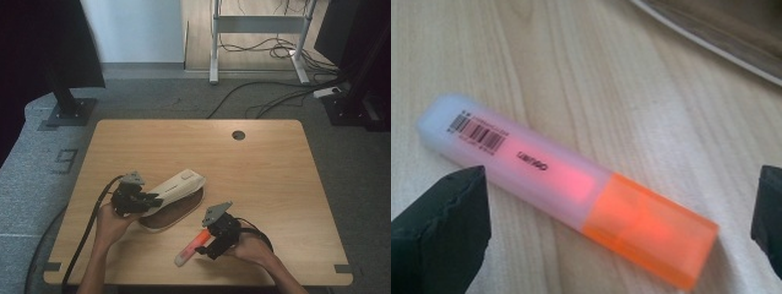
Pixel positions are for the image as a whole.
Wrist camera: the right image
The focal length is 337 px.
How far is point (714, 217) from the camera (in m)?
0.126
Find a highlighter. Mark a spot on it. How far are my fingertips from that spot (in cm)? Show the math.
Where the fingertips would meet: at (618, 183), depth ≈ 11.2 cm
Highlighter: at (574, 188), depth ≈ 11.7 cm
Ahead = object depth - fingertip depth = 11.7 - 11.2 = 0.5 cm
Right of the fingertips ≈ -1.5 cm
Down from the fingertips ≈ 0.2 cm
Total distance = √(ahead² + right² + down²) = √(0.5² + (-1.5)² + 0.2²) = 1.6 cm
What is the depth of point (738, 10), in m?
0.155
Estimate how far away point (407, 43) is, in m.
0.168
